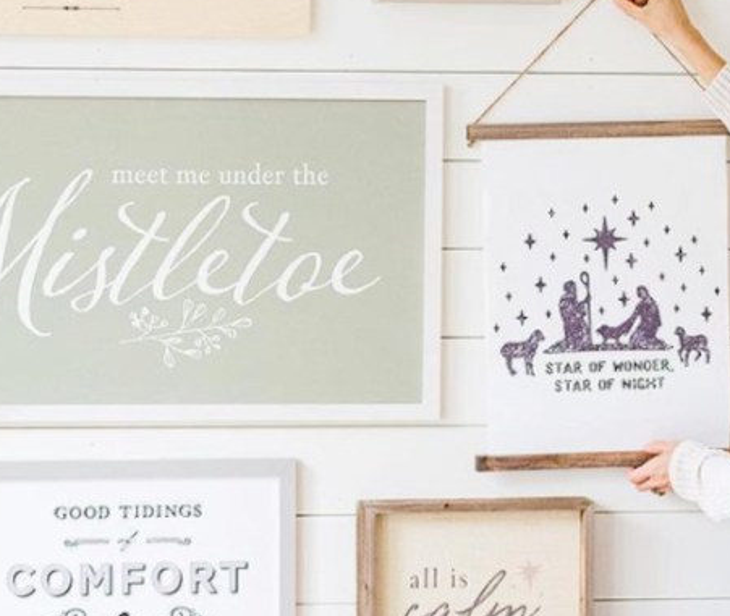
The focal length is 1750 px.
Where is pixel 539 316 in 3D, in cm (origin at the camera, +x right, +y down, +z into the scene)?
(23, 1, 232)

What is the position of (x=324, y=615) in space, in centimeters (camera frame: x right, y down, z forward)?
(-5, 40, 229)

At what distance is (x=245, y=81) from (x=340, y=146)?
15 centimetres

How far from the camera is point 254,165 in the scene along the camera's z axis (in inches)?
88.7

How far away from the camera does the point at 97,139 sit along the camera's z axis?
2.21 metres

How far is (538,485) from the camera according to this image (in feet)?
7.68

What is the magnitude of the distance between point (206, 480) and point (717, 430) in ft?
2.22

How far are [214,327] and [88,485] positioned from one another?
261mm

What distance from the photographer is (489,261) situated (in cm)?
231

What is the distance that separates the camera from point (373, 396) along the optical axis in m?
2.28

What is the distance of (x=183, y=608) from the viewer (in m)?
2.25

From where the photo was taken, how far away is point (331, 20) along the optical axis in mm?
2263

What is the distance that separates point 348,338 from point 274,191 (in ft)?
0.70

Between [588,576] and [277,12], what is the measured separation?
83 centimetres

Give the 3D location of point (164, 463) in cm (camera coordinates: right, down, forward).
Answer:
(-26, 20, 223)

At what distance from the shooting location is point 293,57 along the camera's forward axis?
88.8 inches

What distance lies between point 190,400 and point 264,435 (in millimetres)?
109

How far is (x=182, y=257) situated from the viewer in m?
2.24
